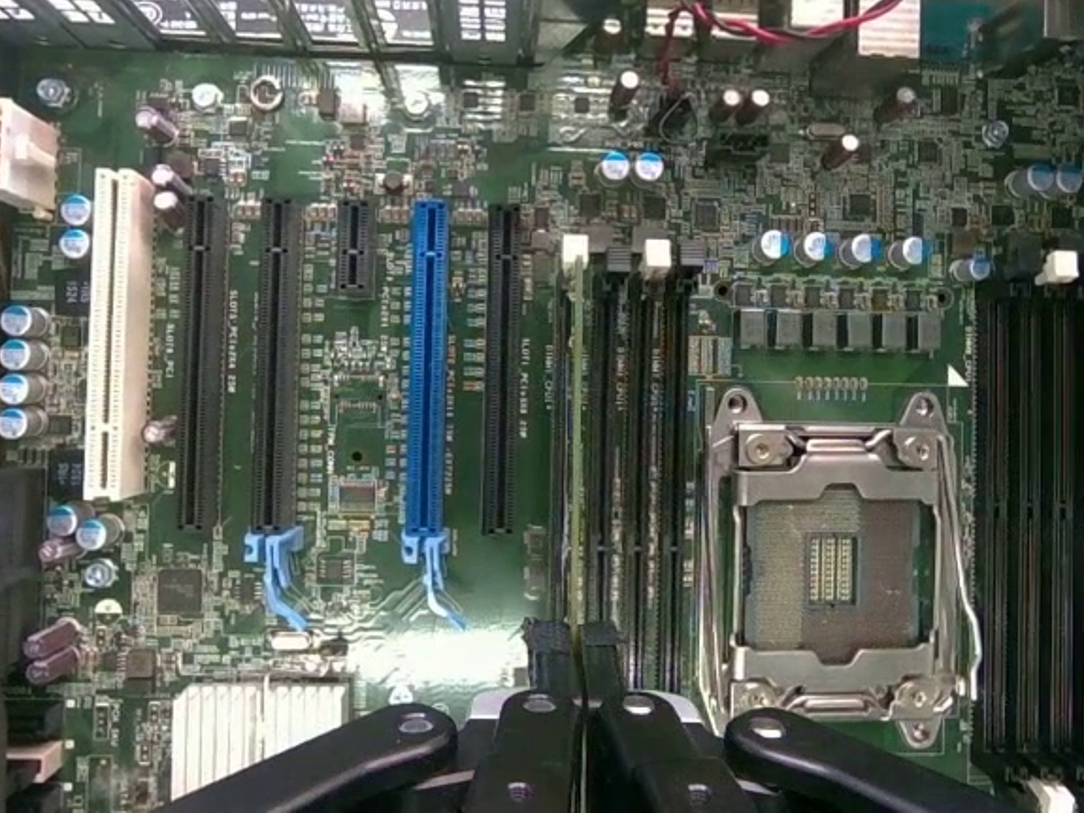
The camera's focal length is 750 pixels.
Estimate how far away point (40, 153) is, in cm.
19.3
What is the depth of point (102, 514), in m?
0.201
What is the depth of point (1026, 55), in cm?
20.8
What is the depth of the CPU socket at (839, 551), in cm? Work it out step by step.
True size: about 8.3 cm
Endpoints: (836, 718), (842, 423)
Size in the image = sqrt((842 - 836)^2 + (718 - 423)^2) = 295 px
Distance = focal length * true size / size in the image = 750 * 8.3 / 295 = 21.1 cm
